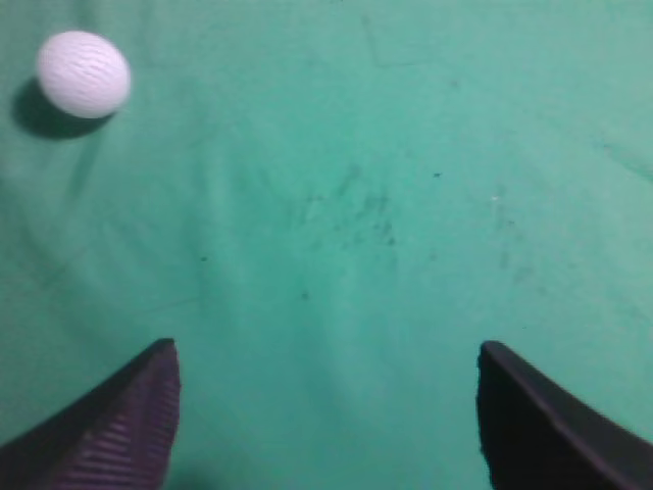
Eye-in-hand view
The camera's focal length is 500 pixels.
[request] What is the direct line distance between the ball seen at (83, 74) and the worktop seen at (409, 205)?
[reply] 16.8 cm
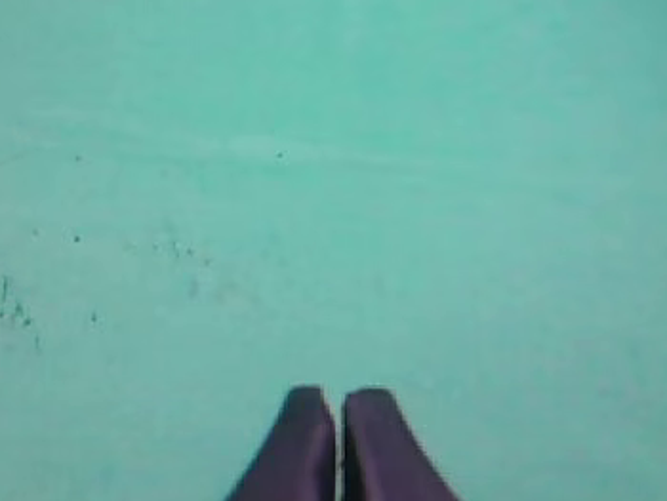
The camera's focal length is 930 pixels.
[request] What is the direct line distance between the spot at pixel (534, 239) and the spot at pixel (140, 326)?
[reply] 15.2 cm
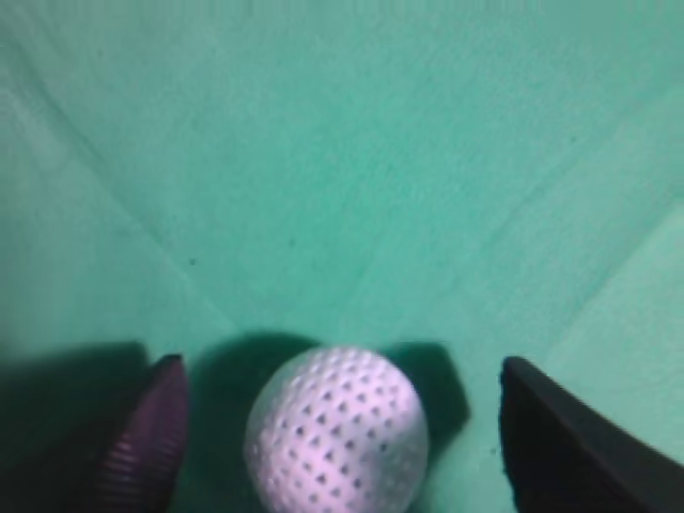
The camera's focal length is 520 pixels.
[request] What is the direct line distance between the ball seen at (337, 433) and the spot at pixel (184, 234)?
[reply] 7.8 cm
